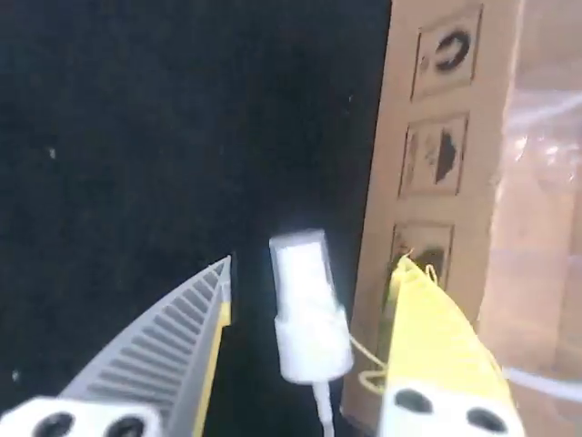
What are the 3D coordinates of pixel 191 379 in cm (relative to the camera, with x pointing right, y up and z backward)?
(-1.9, -3.4, -8.7)

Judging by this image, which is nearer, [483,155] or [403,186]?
[483,155]

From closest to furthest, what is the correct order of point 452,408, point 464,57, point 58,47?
point 452,408 → point 58,47 → point 464,57

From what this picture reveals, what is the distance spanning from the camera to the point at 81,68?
0.107 metres

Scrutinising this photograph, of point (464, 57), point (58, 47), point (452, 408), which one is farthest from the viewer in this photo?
point (464, 57)

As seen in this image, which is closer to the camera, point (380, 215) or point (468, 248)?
point (468, 248)

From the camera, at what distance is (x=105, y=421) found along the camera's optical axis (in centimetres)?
6.8

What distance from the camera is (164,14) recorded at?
116 mm

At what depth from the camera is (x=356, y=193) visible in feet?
0.508

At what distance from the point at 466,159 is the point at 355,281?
61mm

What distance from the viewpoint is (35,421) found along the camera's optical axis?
0.222ft

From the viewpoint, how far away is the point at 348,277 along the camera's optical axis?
0.156m

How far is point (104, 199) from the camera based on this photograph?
0.111 metres

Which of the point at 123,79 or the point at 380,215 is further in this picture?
the point at 380,215

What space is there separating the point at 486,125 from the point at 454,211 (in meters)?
0.026

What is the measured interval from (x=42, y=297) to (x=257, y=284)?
61mm

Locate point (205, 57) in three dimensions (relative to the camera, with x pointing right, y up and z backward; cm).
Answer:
(-2.2, 4.6, -12.2)

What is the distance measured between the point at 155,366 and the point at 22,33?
8.5cm

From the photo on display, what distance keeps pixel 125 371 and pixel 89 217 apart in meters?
0.044

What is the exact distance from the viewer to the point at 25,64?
101 mm

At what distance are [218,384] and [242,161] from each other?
71 millimetres

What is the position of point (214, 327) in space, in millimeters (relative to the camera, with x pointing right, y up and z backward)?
(-17, -29, -105)

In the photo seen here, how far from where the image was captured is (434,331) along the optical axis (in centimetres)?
9.9
